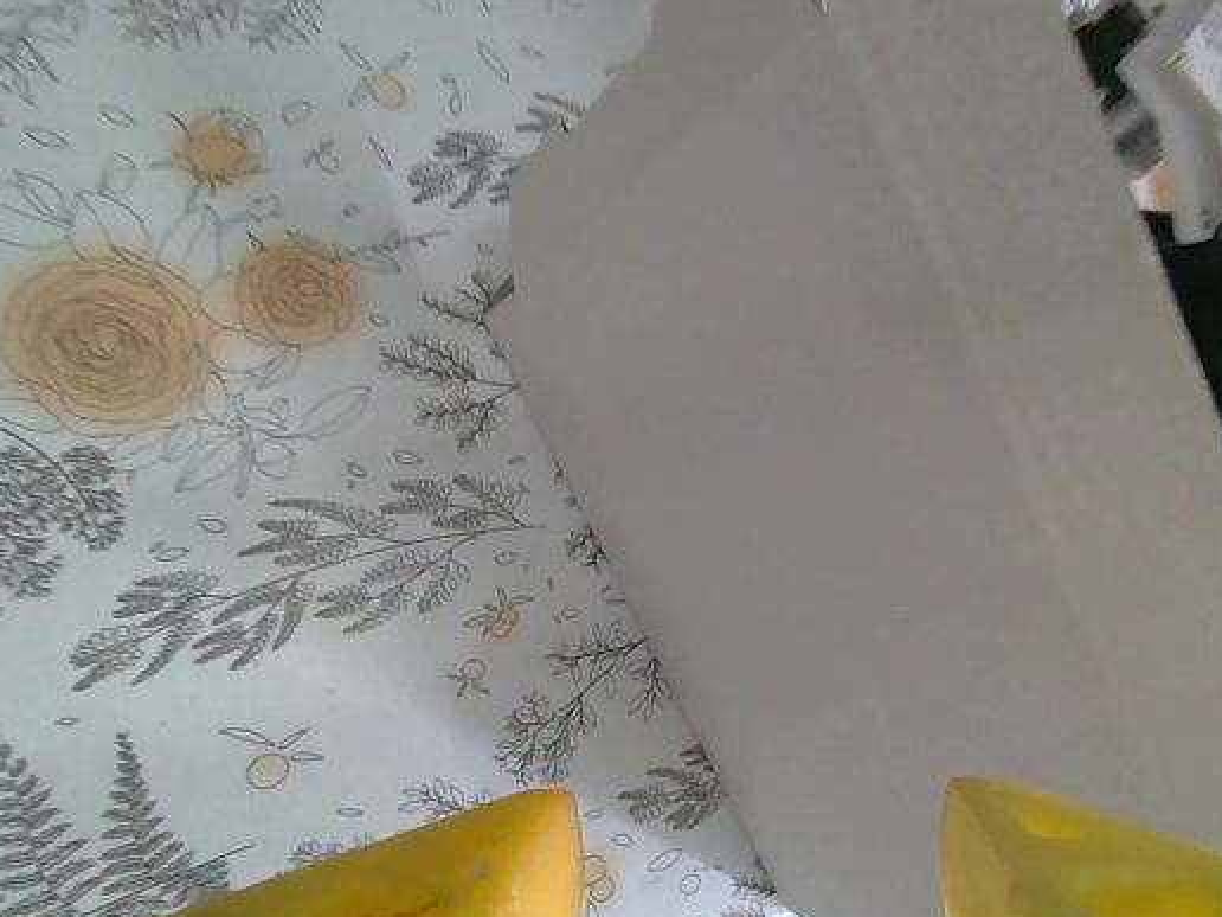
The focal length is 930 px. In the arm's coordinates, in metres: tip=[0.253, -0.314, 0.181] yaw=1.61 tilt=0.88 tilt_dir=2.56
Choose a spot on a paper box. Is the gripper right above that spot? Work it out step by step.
Paper box: pixel (841, 330)
Where the gripper would land: (376, 761)
Gap right in the image: about 0.037 m
Gap up in the image: about 0.074 m
Image right, in the arm's axes = (cos(yaw), sin(yaw)) = (cos(1.61), sin(1.61)) = (-0.039, 0.999)
Image up, in the arm's axes = (-sin(yaw), cos(yaw)) = (-0.999, -0.039)
Move = gap right * image right + gap up * image up = 0.037 * (-0.039, 0.999) + 0.074 * (-0.999, -0.039) = (-0.075, 0.034) m
New position = tip + move = (0.253, -0.314) + (-0.075, 0.034) = (0.178, -0.280) m
Length of the move = sqrt((-0.075)^2 + 0.034^2) = 0.082 m
Lined up (within 0.02 m)? 0.082 >= 0.02, so no
